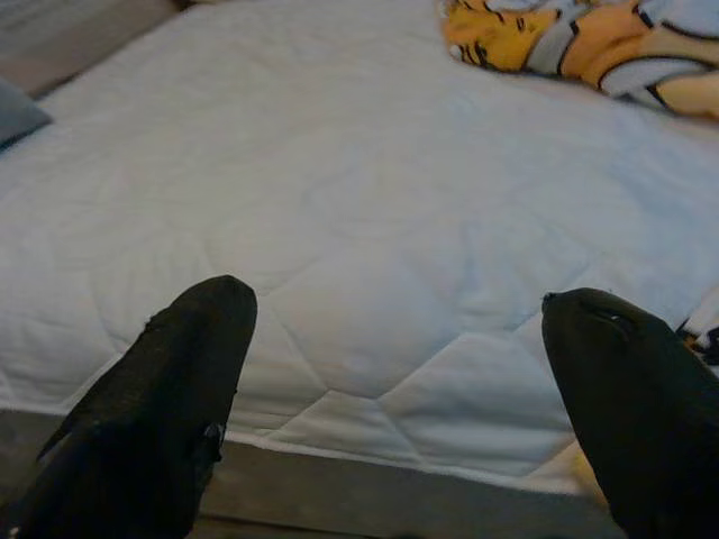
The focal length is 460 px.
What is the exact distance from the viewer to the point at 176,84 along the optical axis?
818 millimetres

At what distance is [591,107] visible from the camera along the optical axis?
475 millimetres

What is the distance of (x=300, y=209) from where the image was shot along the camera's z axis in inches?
17.61

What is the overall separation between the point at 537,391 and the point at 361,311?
137 mm

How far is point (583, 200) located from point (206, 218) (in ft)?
1.157

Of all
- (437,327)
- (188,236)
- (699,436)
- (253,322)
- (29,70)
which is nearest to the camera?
(699,436)

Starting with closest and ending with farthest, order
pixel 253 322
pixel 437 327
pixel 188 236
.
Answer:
pixel 253 322 < pixel 437 327 < pixel 188 236

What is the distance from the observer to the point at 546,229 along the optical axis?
1.195ft

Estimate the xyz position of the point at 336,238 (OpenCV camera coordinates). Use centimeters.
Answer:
(-2.4, -2.8, 40.5)

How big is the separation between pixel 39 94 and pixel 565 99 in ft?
2.947

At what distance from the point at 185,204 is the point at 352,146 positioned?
193 mm

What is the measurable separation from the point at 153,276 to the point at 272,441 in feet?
0.608

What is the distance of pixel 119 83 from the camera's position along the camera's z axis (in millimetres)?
881

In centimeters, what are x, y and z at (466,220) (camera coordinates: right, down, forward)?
(8.7, -4.2, 39.0)

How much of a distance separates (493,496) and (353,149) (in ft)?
1.203

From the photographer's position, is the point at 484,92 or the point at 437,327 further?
the point at 484,92

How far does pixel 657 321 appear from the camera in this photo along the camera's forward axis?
0.254 feet

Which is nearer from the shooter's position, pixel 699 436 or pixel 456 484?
pixel 699 436

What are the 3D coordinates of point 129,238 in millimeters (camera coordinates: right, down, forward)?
(-237, -32, 461)

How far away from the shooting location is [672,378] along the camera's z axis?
0.065m

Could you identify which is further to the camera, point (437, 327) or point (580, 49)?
point (580, 49)

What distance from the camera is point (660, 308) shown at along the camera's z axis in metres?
0.300

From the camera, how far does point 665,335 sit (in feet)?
0.242
